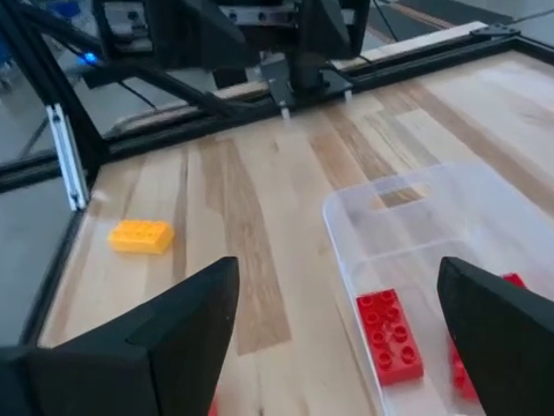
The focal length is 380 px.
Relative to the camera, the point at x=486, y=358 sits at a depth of eight centimetres.
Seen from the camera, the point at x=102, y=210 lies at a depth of fifty-two centimetres.
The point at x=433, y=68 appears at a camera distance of sixty-two centimetres.
